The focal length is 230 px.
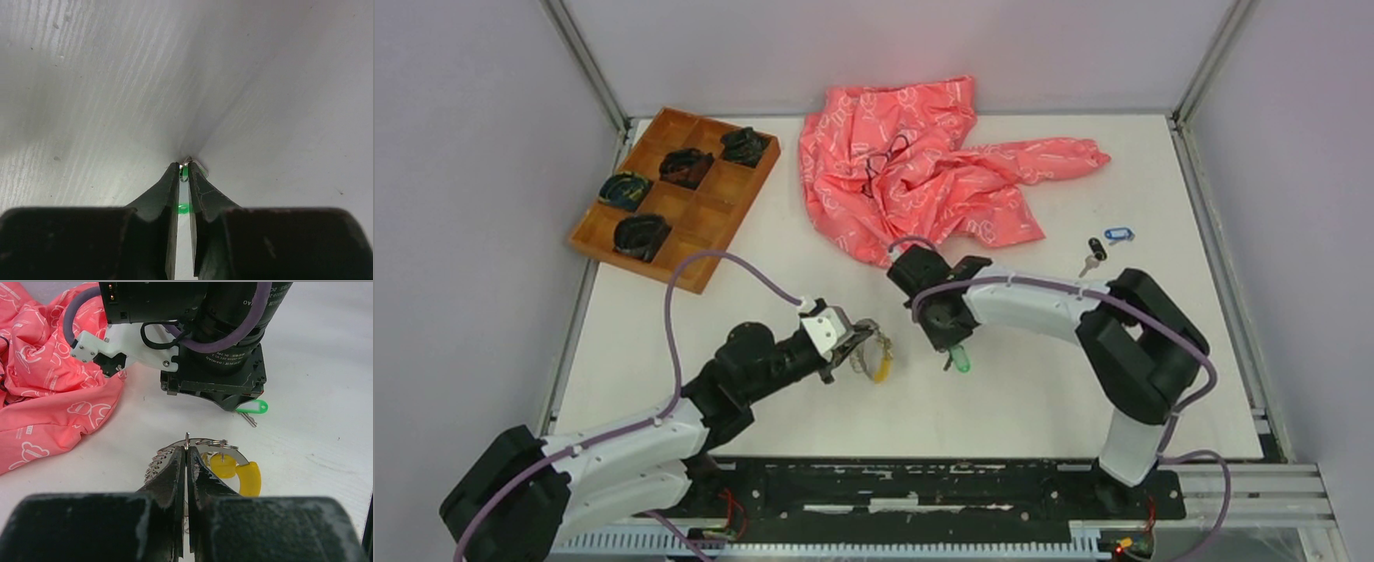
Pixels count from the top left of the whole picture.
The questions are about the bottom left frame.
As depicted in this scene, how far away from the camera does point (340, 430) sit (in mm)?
277

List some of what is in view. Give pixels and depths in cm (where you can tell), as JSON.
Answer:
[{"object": "yellow key", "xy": [245, 478], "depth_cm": 17.5}, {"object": "green key", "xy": [252, 406], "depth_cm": 30.7}, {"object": "keyring", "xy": [200, 440]}]

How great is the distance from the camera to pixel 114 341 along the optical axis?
18.6 centimetres

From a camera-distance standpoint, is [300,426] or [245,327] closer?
[245,327]

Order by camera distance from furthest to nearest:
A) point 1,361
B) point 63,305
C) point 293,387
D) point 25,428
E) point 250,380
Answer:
point 63,305
point 1,361
point 293,387
point 25,428
point 250,380

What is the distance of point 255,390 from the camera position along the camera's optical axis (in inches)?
8.32

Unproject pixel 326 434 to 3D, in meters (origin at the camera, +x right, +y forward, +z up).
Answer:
(0.167, 0.277, -0.016)

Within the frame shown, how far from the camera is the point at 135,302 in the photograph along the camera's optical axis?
0.118 m

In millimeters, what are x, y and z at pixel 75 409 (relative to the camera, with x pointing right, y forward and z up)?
(-158, 311, 16)

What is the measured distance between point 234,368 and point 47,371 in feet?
0.875

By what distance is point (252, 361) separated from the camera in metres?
0.215

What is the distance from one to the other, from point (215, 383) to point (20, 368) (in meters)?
0.295

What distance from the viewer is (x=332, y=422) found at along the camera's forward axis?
0.284 m

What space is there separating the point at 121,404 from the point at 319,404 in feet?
0.923

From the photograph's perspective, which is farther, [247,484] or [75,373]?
[75,373]

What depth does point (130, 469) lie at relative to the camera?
28.8 cm

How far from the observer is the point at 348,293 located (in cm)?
41.3

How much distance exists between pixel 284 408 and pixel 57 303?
0.415 meters
